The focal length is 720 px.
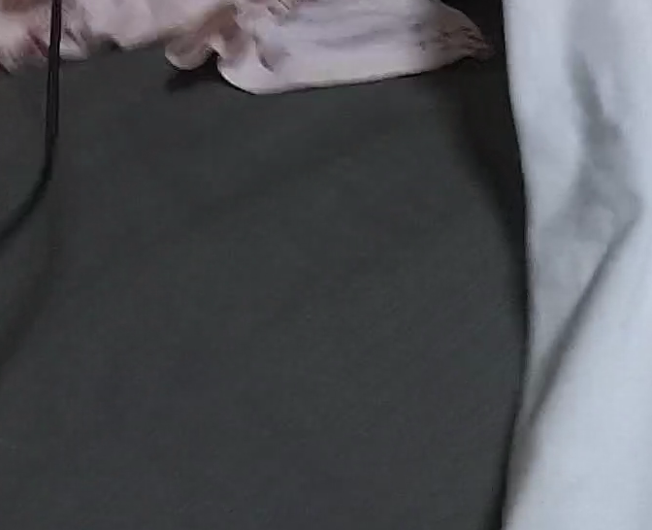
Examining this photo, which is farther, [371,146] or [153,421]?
[371,146]

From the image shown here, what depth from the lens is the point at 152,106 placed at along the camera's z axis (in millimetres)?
322

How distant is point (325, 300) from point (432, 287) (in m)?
0.032

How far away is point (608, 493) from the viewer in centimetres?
14.0

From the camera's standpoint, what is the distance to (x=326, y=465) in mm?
173

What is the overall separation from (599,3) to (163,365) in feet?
0.567

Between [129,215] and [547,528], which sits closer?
[547,528]

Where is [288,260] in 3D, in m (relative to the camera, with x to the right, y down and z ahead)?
(-0.012, -0.002, 0.233)

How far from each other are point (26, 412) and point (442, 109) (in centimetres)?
20.4

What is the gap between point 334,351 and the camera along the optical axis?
0.201 m

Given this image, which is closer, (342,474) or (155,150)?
(342,474)

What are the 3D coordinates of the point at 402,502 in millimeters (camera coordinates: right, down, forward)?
(17, 56, 163)

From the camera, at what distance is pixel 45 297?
9.09 inches

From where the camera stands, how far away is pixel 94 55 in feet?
1.230

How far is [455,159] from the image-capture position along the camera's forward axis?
0.273 metres

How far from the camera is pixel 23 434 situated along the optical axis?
0.189 metres

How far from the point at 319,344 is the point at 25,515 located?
0.094 m

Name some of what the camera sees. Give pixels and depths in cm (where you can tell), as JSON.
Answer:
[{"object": "thin black cable", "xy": [53, 22]}, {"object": "dark grey bed", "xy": [228, 314], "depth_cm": 21.6}]
